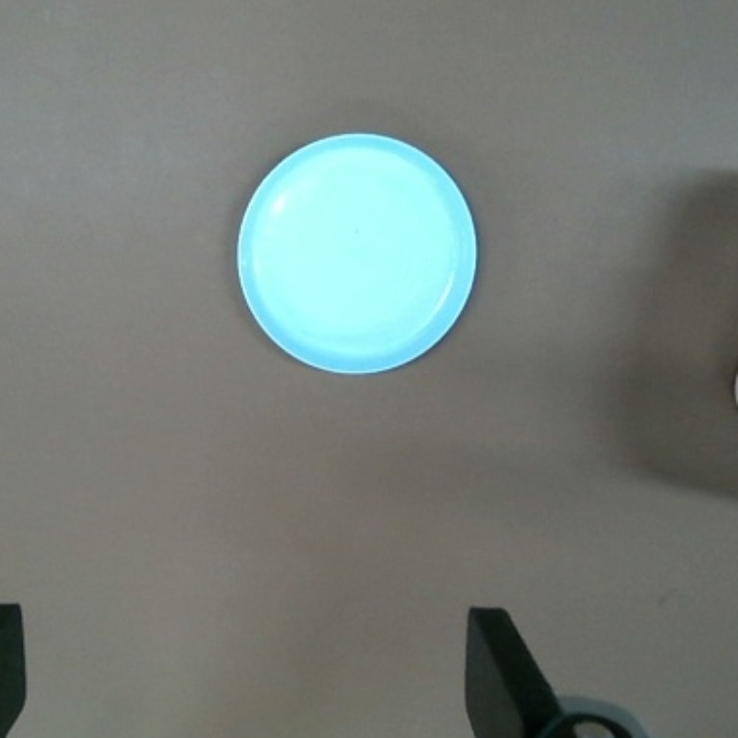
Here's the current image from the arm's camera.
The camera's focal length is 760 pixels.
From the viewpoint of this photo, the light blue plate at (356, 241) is 59.6 cm away.
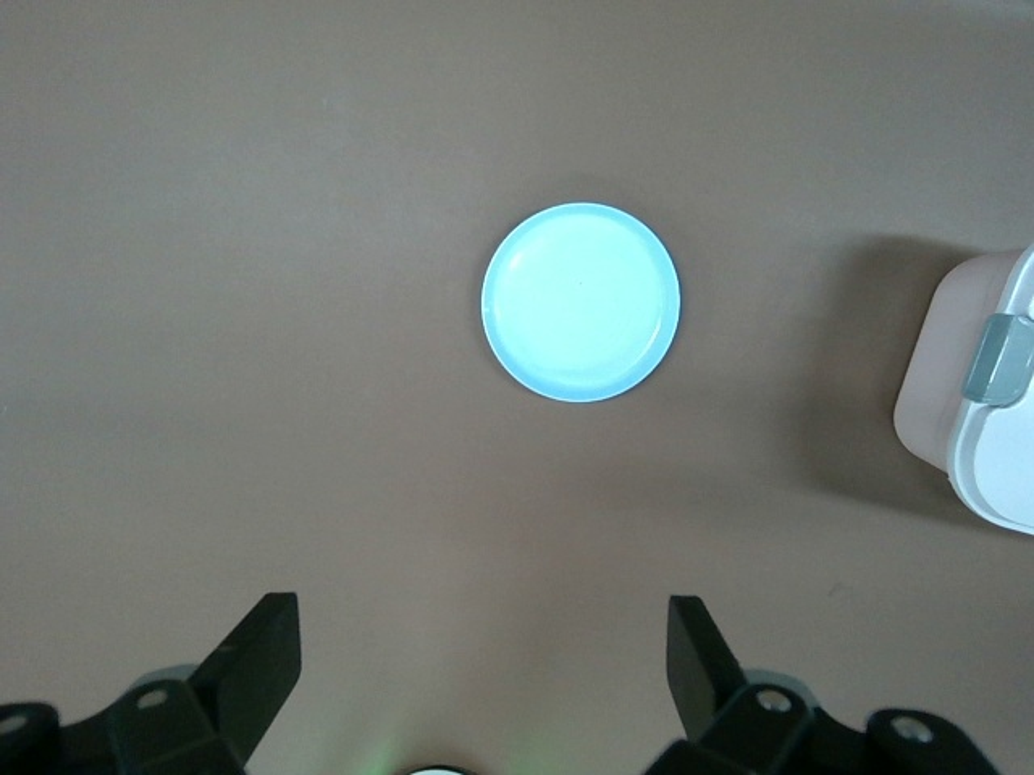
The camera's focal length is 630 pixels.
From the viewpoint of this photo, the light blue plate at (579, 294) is 59.7 cm away.
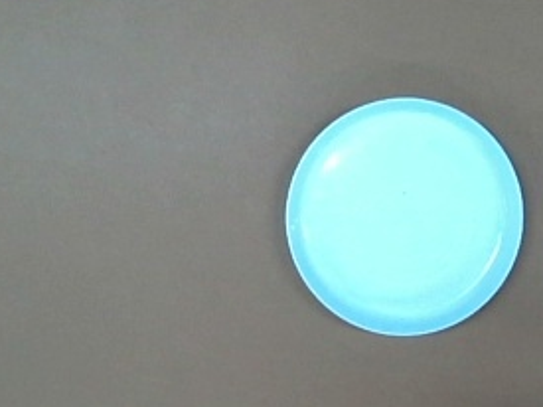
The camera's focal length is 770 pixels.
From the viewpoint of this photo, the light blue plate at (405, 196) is 60.9 cm away.
